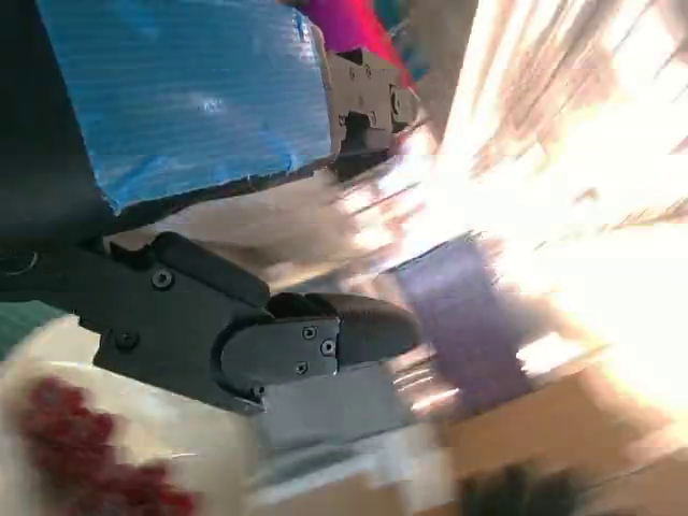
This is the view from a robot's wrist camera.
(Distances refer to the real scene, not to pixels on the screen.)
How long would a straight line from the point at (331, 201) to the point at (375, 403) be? 1401 millimeters
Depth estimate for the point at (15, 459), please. 224 millimeters
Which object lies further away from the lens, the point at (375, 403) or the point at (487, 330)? the point at (487, 330)
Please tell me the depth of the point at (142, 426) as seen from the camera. 319 millimeters
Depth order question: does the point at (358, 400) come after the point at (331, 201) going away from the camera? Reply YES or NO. NO
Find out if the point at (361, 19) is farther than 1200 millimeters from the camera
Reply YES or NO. YES
